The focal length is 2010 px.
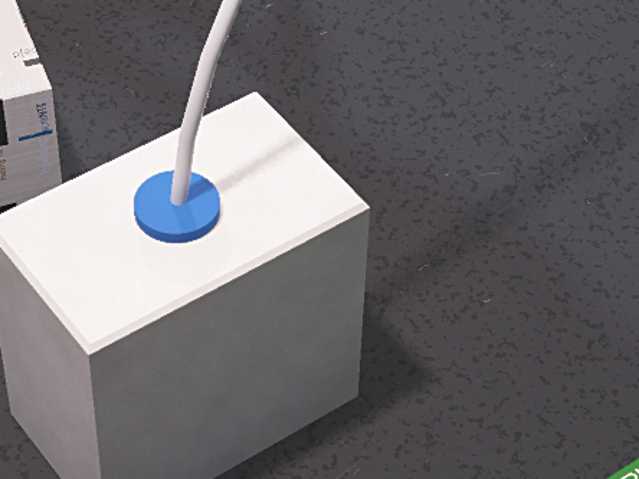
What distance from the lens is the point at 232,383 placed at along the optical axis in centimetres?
69.8

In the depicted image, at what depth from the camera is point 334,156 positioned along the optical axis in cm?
84.3

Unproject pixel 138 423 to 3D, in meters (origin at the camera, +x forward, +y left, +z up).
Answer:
(0.678, 0.061, -0.062)

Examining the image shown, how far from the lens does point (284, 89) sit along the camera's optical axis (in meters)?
0.868

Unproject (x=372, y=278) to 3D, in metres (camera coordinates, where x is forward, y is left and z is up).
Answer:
(0.799, -0.021, -0.015)

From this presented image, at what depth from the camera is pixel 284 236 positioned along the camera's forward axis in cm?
66.7

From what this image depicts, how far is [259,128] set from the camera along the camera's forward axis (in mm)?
699

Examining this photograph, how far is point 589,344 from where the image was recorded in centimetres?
78.0

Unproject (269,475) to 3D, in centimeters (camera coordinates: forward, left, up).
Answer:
(73.6, 1.8, -8.6)

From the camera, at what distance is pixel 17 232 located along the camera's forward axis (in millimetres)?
665

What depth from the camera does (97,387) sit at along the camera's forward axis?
0.649 meters

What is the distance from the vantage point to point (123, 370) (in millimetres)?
652
